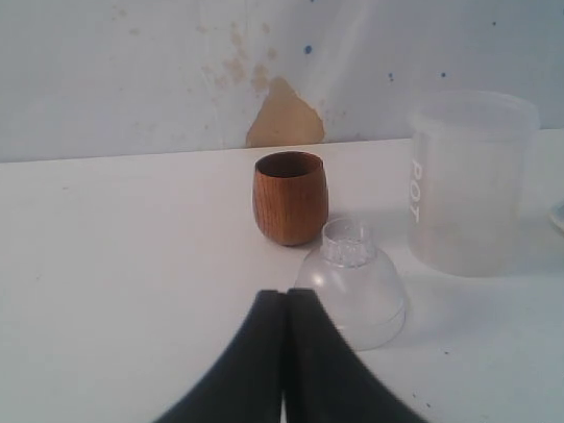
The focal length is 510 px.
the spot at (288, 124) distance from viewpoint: 74.7 cm
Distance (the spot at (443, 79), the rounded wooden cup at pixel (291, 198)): 37.9 cm
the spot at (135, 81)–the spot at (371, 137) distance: 35.0 cm
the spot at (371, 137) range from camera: 76.4 cm
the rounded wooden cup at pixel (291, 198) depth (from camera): 47.2 cm
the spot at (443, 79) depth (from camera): 72.5 cm
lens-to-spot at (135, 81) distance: 70.0 cm
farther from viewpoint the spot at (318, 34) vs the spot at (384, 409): The spot at (318, 34)
